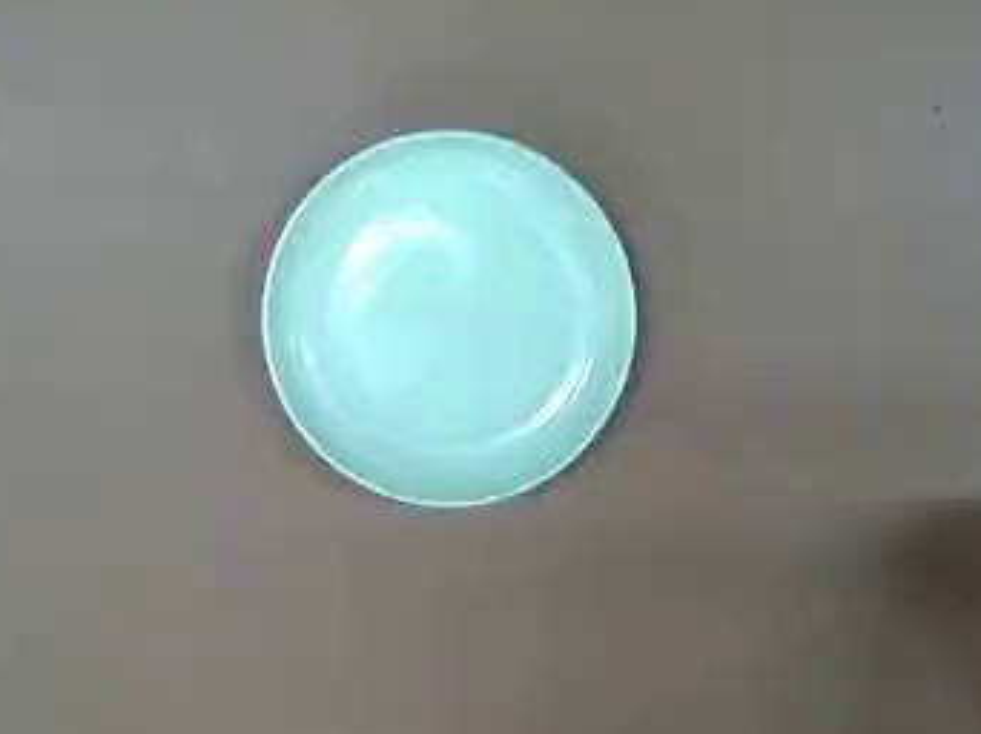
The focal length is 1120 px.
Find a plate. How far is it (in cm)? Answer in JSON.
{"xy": [446, 319], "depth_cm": 60.9}
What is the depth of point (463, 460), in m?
0.62
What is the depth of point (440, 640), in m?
0.65
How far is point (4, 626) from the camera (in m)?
0.65
